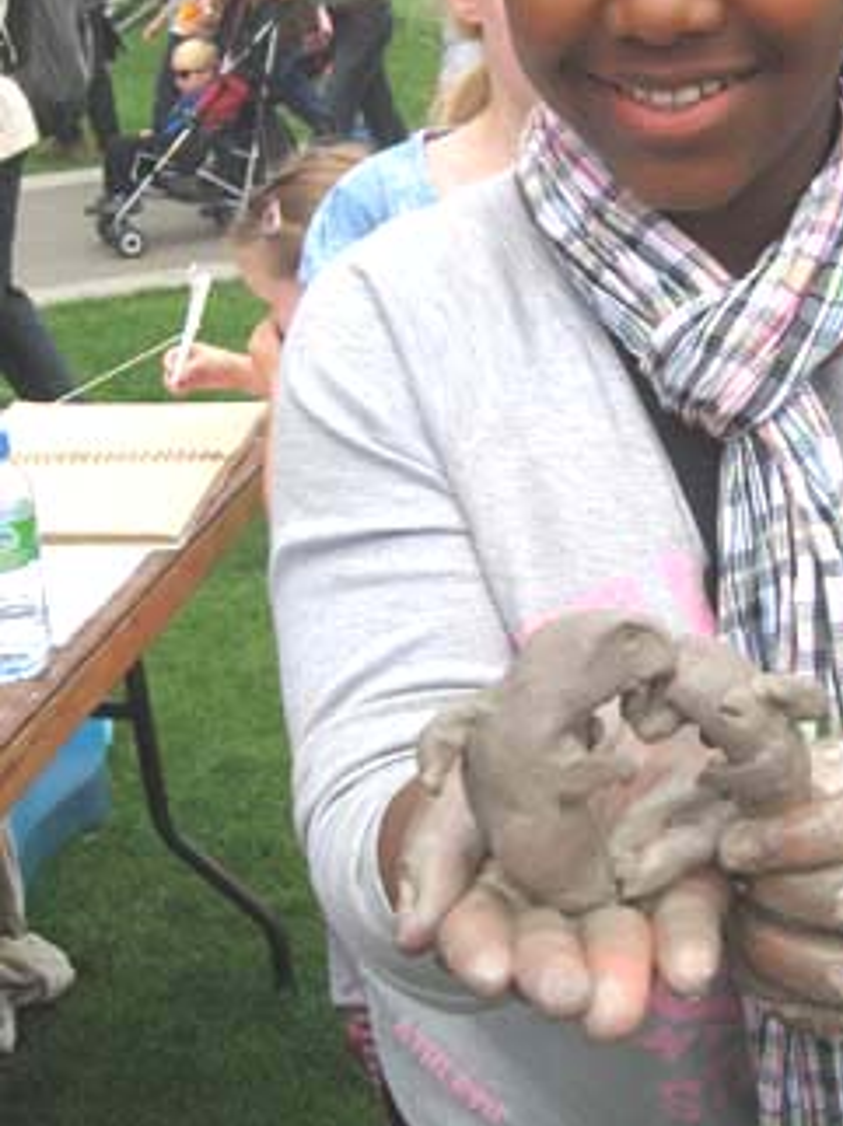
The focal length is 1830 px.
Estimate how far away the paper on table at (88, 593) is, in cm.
241.2
